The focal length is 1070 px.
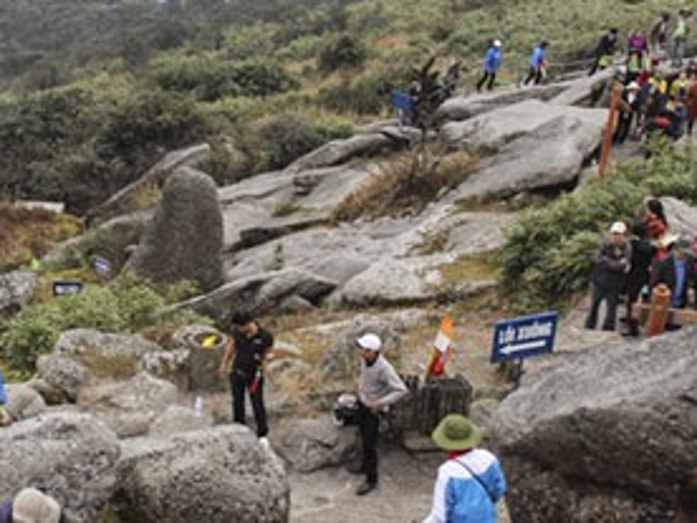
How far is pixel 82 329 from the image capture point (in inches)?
639

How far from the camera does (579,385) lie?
853cm

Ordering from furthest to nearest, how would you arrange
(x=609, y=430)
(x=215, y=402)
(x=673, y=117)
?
(x=673, y=117) > (x=215, y=402) > (x=609, y=430)

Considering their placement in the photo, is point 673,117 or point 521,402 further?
point 673,117

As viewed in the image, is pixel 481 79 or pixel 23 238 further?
pixel 481 79

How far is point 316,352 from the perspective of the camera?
1515 centimetres

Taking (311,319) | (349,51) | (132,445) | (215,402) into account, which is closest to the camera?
(132,445)

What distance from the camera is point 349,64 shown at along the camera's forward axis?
43.6m

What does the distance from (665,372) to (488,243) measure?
35.5ft

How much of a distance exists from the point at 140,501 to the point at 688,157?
13241mm

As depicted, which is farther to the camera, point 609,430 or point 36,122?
point 36,122

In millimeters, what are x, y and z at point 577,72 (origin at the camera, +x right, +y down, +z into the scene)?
(6886, -5767, 34230)

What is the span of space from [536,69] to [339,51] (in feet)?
47.1

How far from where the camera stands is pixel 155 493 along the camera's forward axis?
9056 mm

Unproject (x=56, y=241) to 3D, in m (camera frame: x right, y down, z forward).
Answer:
(-7.13, -0.51, 25.62)

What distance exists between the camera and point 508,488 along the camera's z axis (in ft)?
28.0

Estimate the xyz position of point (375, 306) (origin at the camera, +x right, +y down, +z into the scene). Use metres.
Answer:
(0.41, 0.73, 17.36)

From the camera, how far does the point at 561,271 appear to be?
1599cm

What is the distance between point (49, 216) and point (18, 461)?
19.6m

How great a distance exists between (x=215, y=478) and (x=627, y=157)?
15.8 metres

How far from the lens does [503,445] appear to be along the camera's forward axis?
8.56 metres

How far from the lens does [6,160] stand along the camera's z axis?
3264cm

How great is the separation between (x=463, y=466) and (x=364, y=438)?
357cm
